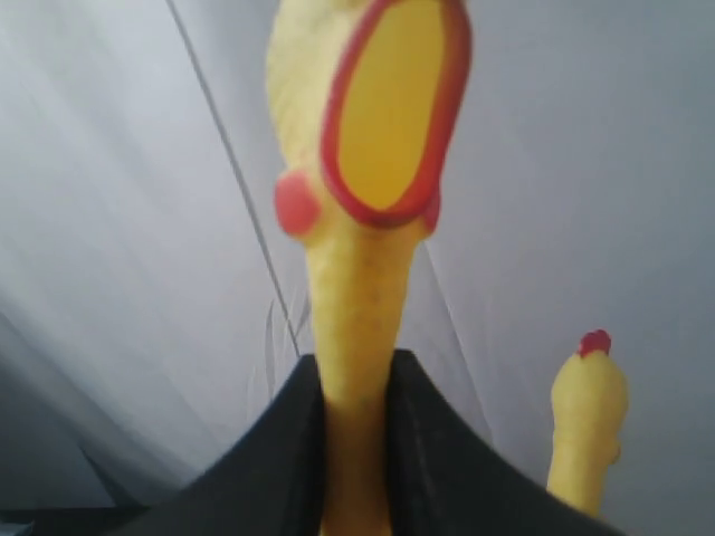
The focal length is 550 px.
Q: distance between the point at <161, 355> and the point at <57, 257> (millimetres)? Approx. 142 millimetres.
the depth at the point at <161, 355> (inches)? Approx. 22.3 inches.
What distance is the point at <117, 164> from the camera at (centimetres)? Approx. 47.4 centimetres.
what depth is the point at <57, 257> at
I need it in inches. Approx. 21.8 inches.
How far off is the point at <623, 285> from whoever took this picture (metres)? Approx. 0.388 metres.
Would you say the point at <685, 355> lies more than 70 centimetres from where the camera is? No.
